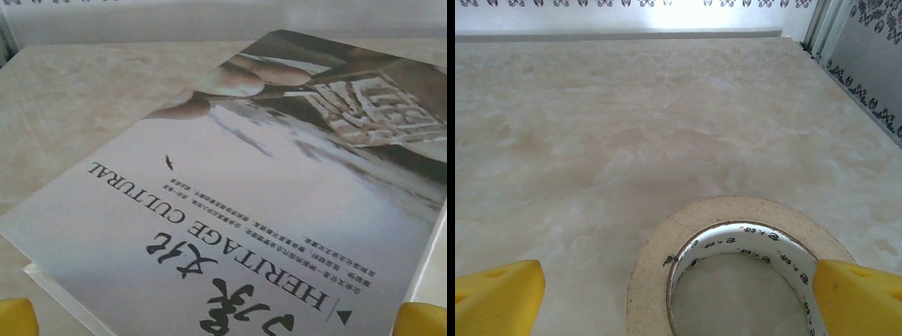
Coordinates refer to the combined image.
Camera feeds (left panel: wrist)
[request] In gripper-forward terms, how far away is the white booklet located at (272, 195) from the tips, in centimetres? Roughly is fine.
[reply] Approximately 9 cm
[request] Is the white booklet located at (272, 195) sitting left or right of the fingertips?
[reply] Right
